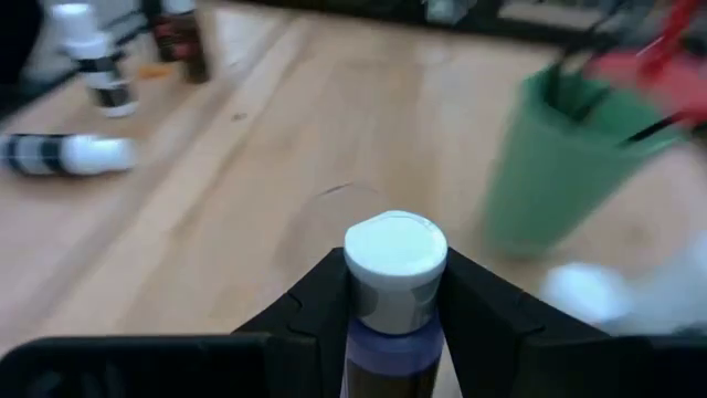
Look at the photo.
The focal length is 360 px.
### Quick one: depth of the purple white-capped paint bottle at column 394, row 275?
8.2 centimeters

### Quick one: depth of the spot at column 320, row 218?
29.6 centimeters

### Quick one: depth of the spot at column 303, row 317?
6.3 centimeters

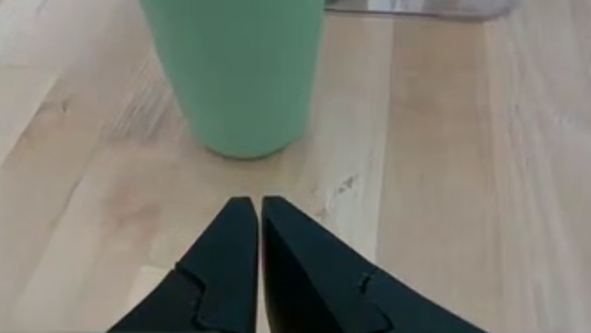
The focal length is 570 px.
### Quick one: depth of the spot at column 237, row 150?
27.2 centimeters

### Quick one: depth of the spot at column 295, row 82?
25.1 centimeters

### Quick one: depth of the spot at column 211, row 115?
25.2 centimeters

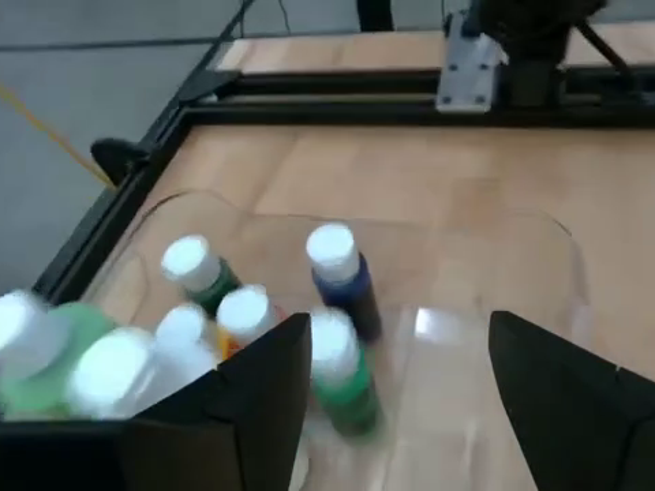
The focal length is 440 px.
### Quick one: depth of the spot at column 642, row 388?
6.4 centimeters

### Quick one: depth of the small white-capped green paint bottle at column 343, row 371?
21.1 centimeters

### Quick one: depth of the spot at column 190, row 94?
52.5 centimeters

